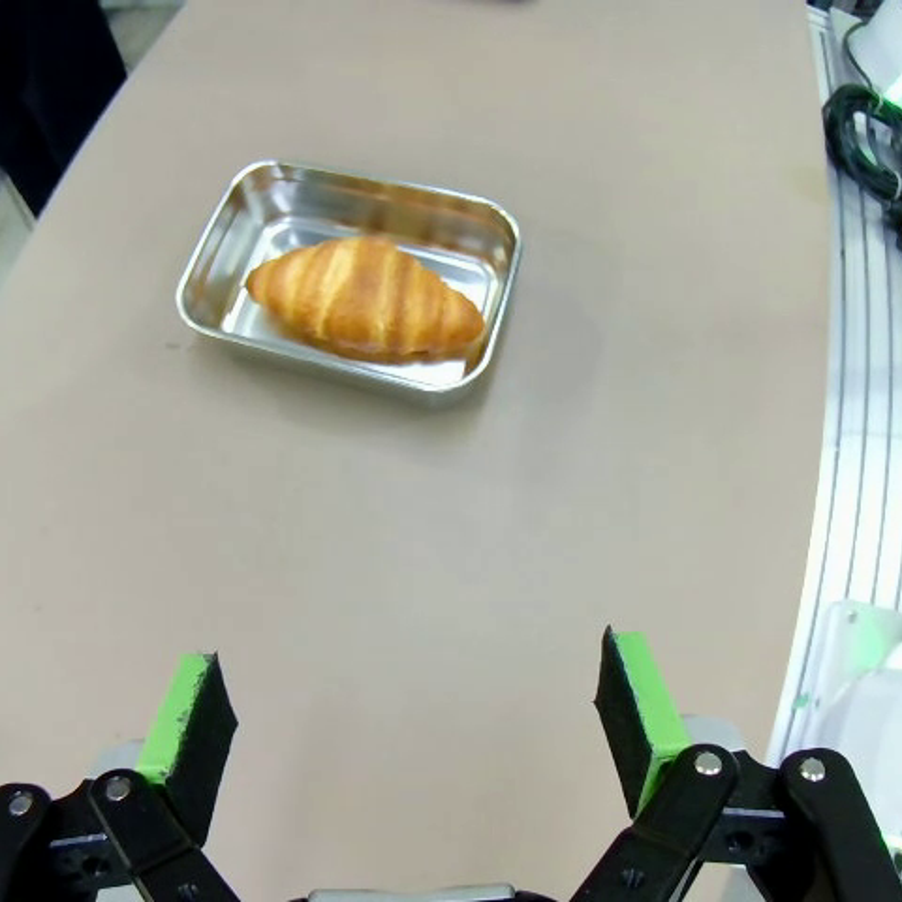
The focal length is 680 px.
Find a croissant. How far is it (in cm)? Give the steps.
Pixel: (357, 299)
Endpoints: (254, 298), (465, 298)
Size in pixels = 465 - 254 = 211 px
Physical size ≈ 12.9 cm
Distance from the camera = focal length * physical size / size in pixels = 680 * 12.9 / 211 = 41.6 cm
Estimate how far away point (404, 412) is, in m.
0.409
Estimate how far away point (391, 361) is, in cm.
41.1
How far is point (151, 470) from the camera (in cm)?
40.8
